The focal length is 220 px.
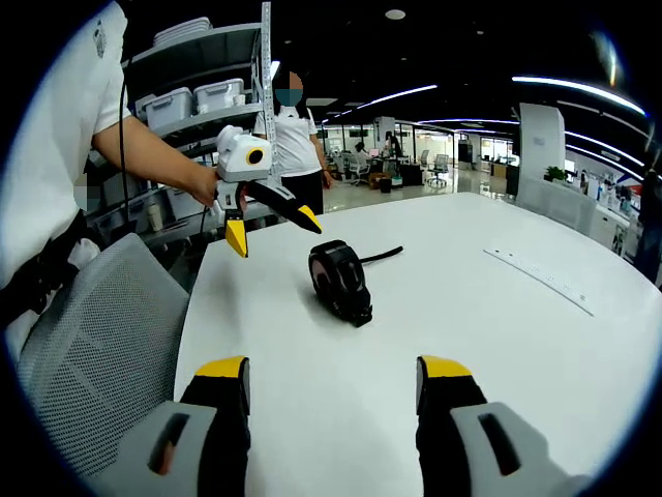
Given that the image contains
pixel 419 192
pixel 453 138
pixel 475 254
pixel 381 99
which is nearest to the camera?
pixel 475 254

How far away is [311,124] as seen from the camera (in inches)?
50.16

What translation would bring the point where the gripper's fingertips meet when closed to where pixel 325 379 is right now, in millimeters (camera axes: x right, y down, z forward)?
(-13, 60, 64)

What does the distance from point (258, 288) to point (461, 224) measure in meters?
0.537

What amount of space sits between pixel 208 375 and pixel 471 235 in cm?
55.8

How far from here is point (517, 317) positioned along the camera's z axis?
212 millimetres

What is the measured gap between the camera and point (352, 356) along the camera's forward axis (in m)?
0.212

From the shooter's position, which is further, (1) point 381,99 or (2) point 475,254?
(1) point 381,99

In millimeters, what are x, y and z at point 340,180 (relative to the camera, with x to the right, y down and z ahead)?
(160, -1947, 5489)

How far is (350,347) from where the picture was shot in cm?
22.5

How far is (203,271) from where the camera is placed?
41.3cm

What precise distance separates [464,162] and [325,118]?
4037 mm

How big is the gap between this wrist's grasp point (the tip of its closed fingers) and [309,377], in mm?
94

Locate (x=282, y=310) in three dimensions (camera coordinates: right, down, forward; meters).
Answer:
(-0.072, 0.076, 0.290)

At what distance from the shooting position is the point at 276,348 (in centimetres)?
22.9

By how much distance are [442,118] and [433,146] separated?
93.1 centimetres

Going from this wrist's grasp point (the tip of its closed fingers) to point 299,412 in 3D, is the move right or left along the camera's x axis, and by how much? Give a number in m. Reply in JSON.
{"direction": "left", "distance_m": 0.035}

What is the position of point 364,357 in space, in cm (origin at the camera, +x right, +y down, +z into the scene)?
(3.1, 10.7, 20.9)

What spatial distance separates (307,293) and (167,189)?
4.128 ft

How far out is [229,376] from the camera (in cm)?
7.9

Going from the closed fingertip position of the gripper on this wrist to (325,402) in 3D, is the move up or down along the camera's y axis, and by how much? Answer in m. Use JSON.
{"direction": "down", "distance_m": 0.071}

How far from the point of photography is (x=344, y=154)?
5179 millimetres

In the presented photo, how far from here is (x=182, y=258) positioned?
4.209 feet

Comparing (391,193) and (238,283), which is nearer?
(238,283)

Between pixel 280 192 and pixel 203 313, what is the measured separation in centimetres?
22.3

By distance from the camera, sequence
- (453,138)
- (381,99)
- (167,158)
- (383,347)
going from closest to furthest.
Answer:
(383,347)
(167,158)
(381,99)
(453,138)

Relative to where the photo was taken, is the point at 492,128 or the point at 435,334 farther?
the point at 492,128
